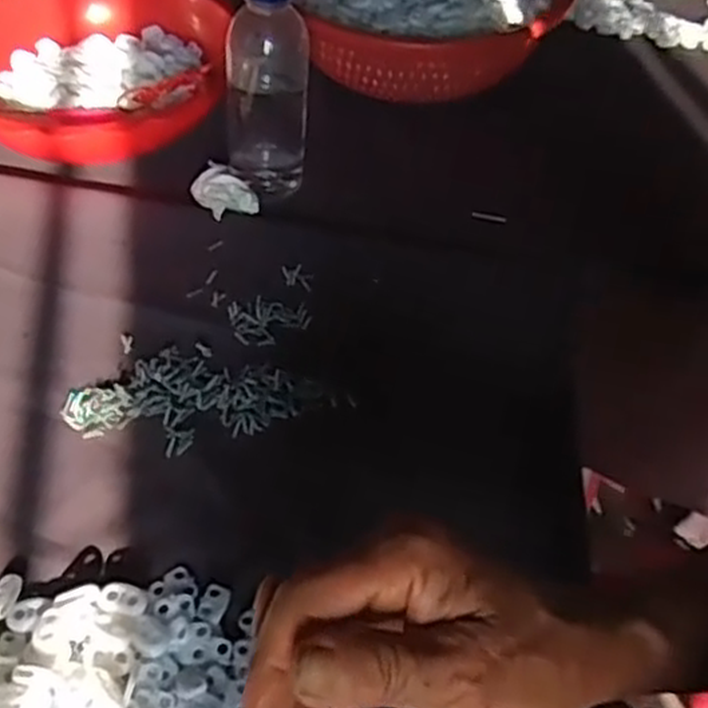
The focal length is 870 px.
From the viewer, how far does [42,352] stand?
528mm

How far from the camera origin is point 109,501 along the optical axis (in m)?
0.463

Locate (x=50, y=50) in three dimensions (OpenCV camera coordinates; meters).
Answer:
(-0.267, -0.266, 0.727)

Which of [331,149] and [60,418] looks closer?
[60,418]

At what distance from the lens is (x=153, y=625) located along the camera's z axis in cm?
41.5

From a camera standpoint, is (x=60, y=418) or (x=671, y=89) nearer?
(x=60, y=418)

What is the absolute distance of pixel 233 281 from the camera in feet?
1.875

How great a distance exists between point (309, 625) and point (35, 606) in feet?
0.675

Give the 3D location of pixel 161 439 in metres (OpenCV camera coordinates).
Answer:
(-0.108, 0.047, 0.489)

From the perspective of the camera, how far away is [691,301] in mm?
633

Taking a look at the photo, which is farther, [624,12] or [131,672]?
[624,12]

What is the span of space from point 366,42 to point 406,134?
9.0cm

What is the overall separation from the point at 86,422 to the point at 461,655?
29.2 cm

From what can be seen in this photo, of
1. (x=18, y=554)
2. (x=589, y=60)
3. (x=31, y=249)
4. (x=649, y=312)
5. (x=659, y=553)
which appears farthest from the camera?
(x=659, y=553)

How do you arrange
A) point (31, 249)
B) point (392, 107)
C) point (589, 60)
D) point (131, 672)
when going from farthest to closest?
point (589, 60), point (392, 107), point (31, 249), point (131, 672)

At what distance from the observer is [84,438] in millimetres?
486

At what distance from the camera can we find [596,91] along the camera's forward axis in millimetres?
785

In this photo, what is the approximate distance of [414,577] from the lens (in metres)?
0.280

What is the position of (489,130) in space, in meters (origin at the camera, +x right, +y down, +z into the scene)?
(0.115, -0.191, 0.733)

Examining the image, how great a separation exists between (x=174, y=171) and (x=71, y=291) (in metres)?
0.139

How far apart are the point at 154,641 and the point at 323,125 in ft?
1.422

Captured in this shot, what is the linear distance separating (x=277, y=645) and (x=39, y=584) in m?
0.207

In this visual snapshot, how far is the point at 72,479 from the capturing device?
1.545 ft
